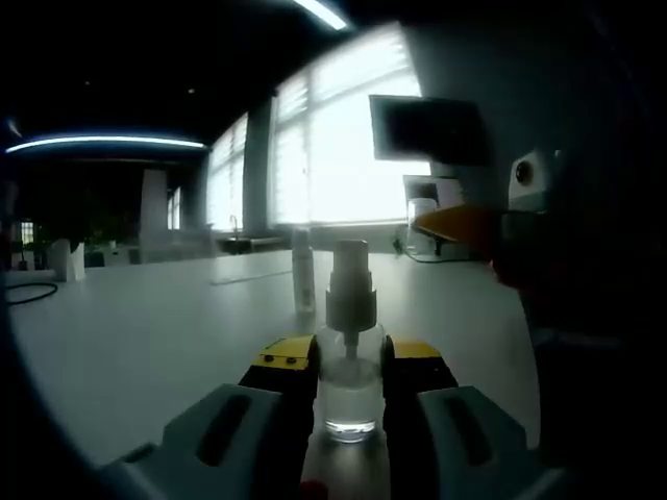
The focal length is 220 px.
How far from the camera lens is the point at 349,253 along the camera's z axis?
0.091m

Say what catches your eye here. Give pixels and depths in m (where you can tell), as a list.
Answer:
- white table (156, 333)
- monitor (428, 131): 0.933 m
- slim white bottle (303, 270): 0.291 m
- clear pump bottle (348, 391)

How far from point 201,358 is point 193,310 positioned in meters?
0.161

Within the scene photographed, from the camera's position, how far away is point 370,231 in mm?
1570

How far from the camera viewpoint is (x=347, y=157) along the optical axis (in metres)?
1.666

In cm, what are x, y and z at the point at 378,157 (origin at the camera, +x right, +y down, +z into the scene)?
(18.1, -38.5, 97.2)

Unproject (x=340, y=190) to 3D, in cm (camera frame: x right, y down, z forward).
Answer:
(0.5, -40.3, 173.3)

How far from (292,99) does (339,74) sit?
68.8 cm

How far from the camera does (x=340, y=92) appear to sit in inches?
65.58

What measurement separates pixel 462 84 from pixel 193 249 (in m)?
1.791

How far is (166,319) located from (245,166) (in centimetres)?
291.7

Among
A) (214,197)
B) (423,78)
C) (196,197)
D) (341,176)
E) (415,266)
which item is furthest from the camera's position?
(196,197)

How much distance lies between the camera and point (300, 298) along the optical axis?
29.6 centimetres

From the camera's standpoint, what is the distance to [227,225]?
307.4 cm

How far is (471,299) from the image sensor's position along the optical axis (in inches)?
12.00

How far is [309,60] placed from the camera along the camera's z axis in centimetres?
190.6

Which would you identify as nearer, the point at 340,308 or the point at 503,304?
the point at 340,308

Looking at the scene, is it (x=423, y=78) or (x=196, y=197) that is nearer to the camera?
(x=423, y=78)
